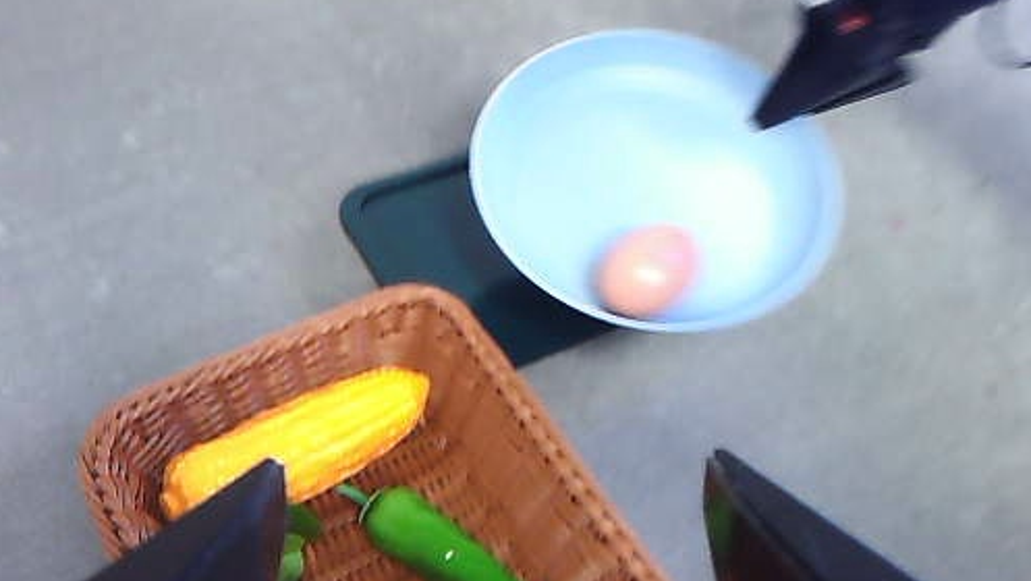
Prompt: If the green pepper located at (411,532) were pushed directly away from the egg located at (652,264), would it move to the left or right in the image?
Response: Left.

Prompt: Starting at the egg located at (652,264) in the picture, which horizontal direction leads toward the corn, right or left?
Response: Left.

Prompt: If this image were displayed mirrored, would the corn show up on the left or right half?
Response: Right.

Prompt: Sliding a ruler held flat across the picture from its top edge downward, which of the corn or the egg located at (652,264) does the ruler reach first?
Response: The egg.

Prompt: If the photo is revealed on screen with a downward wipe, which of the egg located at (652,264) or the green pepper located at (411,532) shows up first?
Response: The egg.

